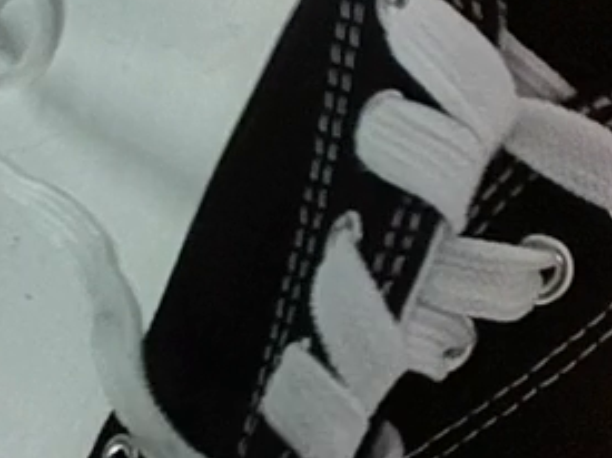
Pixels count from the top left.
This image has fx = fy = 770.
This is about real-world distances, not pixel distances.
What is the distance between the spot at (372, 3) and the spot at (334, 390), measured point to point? 2.0 inches.
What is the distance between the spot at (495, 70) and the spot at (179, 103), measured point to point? 3.2 inches.
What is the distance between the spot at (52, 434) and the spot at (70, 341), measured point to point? 0.9 inches.
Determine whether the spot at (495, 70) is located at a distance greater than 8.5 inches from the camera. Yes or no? No.
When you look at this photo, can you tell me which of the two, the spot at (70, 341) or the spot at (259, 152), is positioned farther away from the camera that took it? The spot at (70, 341).
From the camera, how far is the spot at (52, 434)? 6.5 inches.
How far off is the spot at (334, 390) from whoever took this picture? 3.4 inches.
